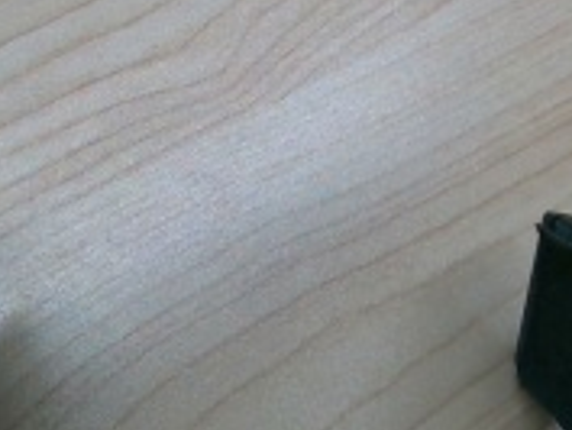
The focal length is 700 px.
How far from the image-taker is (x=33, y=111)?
11.6 centimetres

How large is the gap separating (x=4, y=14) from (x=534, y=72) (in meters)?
0.10

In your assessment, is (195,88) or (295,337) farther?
(195,88)

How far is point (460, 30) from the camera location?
0.14m

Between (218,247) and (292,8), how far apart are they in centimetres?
5.1

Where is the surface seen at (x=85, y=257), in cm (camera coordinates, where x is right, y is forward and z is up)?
(-3.1, 10.4, -0.6)

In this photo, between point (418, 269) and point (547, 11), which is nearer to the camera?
point (418, 269)

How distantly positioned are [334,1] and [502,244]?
55 mm

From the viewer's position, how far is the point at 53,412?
9.2 centimetres

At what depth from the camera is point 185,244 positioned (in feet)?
0.35

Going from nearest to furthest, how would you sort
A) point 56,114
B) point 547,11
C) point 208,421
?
point 208,421, point 56,114, point 547,11

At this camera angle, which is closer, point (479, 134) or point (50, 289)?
point (50, 289)

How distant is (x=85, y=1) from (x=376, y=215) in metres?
0.07

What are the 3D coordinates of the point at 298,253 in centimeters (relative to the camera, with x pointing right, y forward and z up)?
(0.2, 10.9, -0.6)

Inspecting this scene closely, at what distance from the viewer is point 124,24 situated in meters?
0.13

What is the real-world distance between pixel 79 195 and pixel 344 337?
0.05m

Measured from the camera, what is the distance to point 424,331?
10.5 cm

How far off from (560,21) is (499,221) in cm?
4.6

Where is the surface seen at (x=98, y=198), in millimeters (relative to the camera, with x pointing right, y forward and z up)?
(-30, 110, 3)

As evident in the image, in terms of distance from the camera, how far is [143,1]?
0.13 meters

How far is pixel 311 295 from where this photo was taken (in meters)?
0.11

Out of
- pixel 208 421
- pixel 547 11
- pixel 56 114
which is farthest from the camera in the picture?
pixel 547 11

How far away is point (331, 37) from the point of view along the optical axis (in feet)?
0.43
